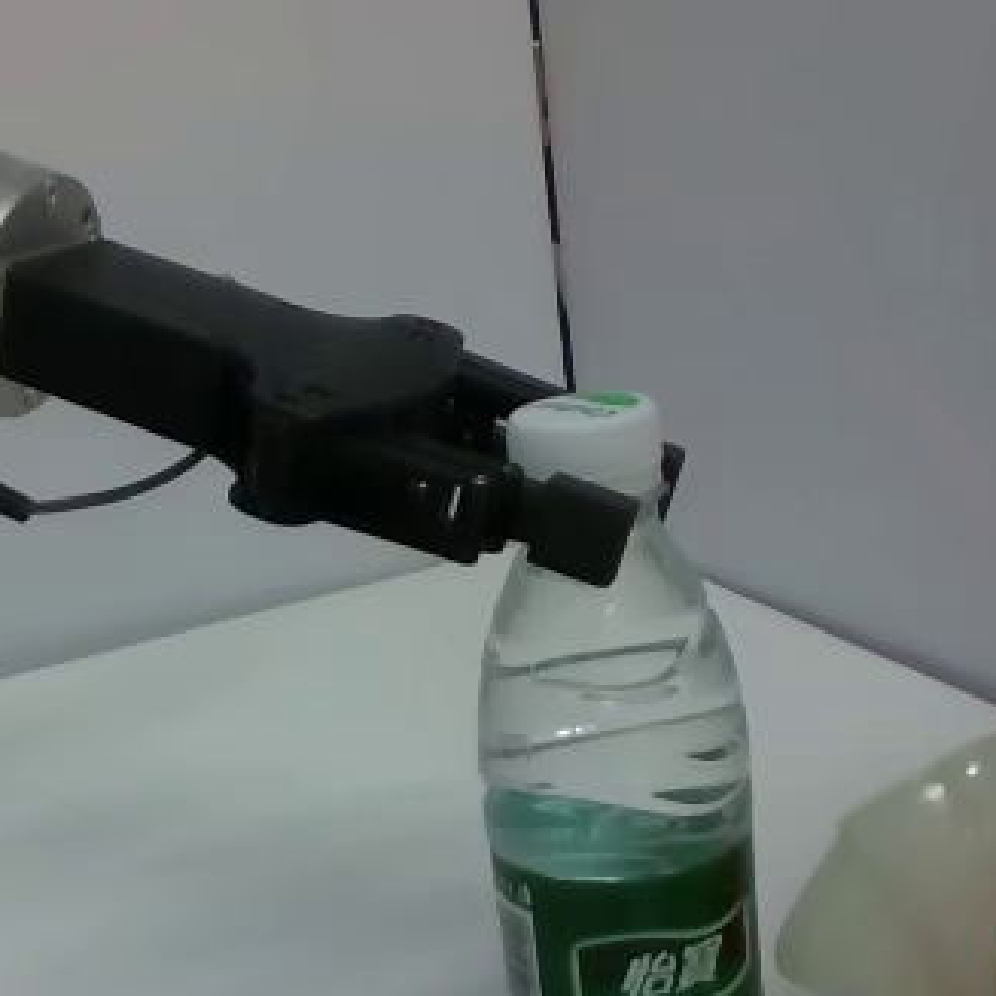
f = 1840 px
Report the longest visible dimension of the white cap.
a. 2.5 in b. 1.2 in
b

